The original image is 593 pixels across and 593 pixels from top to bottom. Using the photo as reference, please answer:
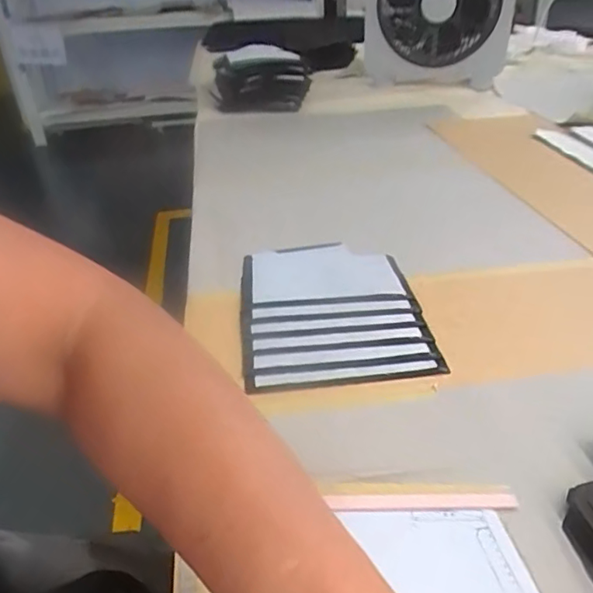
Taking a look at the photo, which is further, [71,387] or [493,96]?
[493,96]

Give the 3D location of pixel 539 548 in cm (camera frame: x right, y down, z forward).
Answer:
(14.5, 15.1, 33.0)

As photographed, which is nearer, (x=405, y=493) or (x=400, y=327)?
(x=405, y=493)

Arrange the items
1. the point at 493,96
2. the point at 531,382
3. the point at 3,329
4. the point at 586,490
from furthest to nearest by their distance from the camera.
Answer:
the point at 493,96, the point at 531,382, the point at 586,490, the point at 3,329

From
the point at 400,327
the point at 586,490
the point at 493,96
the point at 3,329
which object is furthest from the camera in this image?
the point at 493,96

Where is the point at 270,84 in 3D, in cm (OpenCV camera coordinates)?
(-5.5, -45.0, 117.5)

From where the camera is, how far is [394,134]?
107.3 centimetres

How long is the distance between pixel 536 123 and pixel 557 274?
0.56 m

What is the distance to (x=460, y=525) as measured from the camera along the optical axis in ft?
1.11

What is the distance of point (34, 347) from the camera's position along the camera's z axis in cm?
25.6

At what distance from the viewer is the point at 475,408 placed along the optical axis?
423mm

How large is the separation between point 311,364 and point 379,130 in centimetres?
74.0

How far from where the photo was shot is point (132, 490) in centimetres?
24.6

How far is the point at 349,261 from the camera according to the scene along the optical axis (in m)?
0.63

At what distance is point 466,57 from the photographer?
1.15 m

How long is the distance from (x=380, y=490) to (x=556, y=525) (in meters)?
0.11

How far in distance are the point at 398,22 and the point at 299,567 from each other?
124.0 centimetres

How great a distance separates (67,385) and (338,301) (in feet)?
1.05

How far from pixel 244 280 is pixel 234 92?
75.3cm

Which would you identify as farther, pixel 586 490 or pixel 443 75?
pixel 443 75

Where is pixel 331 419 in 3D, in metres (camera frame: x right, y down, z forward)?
(0.027, 0.095, 0.427)

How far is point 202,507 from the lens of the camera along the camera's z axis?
22.0 centimetres

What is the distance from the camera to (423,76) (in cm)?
126.6
